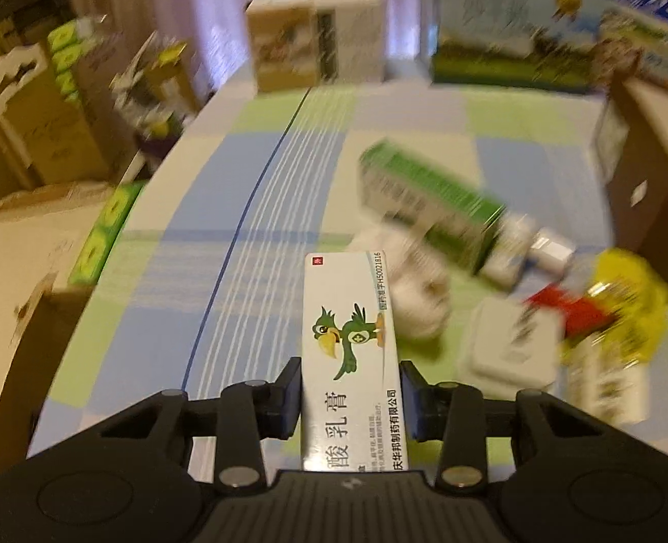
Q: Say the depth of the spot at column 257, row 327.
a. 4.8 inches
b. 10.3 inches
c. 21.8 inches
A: b
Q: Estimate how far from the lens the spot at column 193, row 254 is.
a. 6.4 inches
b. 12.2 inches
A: b
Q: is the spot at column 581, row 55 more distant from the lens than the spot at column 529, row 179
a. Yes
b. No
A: a
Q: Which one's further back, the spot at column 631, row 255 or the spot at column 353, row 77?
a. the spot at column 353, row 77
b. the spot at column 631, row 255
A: a
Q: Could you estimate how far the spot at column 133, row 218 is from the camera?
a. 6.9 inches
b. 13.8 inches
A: b
